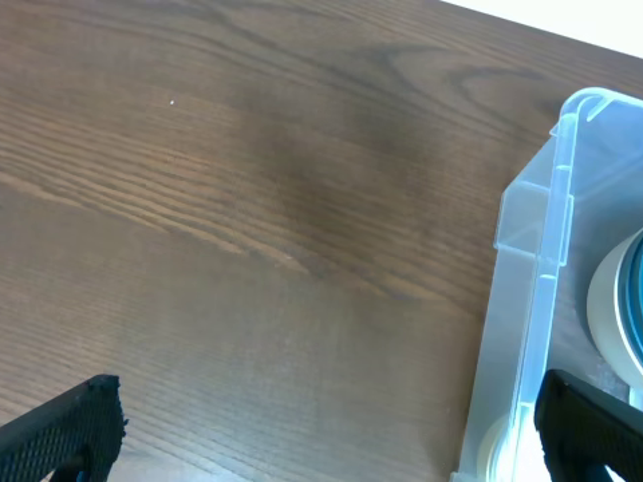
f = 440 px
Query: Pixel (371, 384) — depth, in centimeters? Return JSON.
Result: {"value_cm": 37.6}
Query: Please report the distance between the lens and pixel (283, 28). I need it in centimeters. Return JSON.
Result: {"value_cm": 47.2}
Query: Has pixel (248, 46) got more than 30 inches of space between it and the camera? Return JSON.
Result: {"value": false}
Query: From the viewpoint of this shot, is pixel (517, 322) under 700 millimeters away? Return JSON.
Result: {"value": true}
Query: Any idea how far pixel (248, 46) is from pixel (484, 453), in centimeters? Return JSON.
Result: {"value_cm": 45.0}
